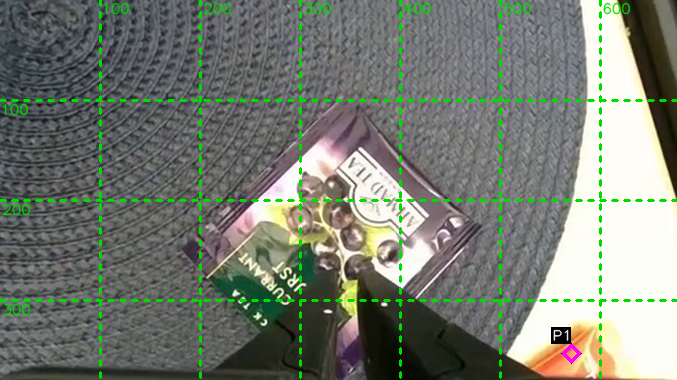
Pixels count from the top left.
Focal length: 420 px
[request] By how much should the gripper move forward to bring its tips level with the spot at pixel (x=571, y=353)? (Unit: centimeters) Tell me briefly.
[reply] Around 2.6 cm to go.
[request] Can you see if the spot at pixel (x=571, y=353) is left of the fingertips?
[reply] no
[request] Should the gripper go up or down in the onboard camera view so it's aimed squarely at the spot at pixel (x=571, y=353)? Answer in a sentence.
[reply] The answer is down.
